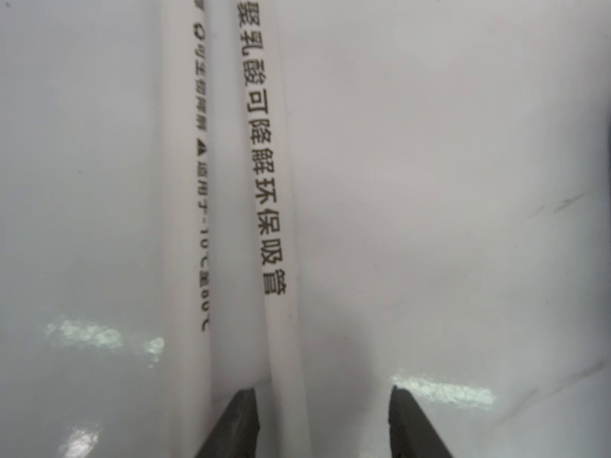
i need the depth for the spot at pixel (461, 248)
(A) 4.4 inches (B) 9.4 inches (C) 19.9 inches
(A) 4.4 inches
I'd like to know the distance between the spot at pixel (268, 406) and the spot at pixel (62, 299).
(A) 2.3 inches (B) 3.7 inches
(A) 2.3 inches
Estimate the distance between the camera and the spot at pixel (204, 283).
(A) 7.3 inches (B) 3.8 inches
(B) 3.8 inches
